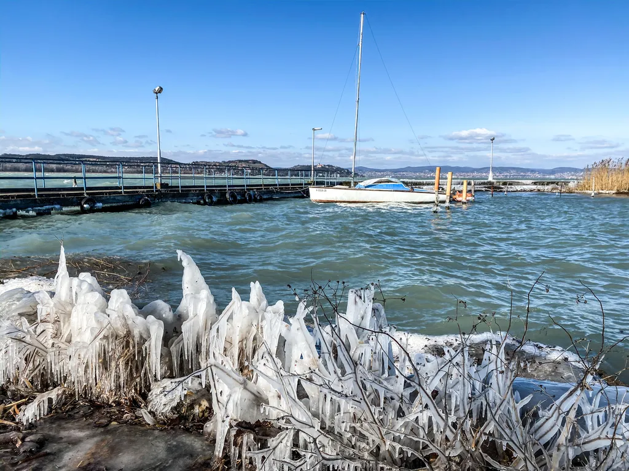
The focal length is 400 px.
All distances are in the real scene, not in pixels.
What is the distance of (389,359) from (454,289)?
5810 mm

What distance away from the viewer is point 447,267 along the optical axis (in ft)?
31.7

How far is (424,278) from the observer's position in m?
8.35

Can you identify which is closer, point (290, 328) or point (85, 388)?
point (290, 328)

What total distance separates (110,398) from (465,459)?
2.37 metres

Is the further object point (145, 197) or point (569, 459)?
point (145, 197)

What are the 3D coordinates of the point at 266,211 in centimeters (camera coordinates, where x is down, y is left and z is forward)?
(-137, 270, 2284)

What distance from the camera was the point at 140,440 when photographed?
2426 mm

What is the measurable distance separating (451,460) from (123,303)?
2.38 m

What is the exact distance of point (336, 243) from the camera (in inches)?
499

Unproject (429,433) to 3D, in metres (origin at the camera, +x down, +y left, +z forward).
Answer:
(0.99, -0.58, 2.02)

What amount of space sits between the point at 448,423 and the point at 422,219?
19816 mm

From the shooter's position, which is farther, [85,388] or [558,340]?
[558,340]

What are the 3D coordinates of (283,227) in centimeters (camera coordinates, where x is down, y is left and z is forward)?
(-33, 125, 1625)

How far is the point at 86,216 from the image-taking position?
16453 mm

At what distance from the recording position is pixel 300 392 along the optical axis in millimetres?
2389

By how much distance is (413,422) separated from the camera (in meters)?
1.89

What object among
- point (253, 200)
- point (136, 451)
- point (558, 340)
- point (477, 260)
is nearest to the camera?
point (136, 451)

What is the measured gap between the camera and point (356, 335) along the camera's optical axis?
2420 millimetres

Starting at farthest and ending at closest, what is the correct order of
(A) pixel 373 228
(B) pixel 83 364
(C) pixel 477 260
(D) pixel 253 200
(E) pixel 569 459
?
(D) pixel 253 200 > (A) pixel 373 228 > (C) pixel 477 260 > (B) pixel 83 364 > (E) pixel 569 459

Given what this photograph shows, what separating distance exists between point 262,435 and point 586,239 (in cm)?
1542

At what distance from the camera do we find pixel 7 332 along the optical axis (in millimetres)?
2932

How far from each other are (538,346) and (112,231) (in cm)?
1234
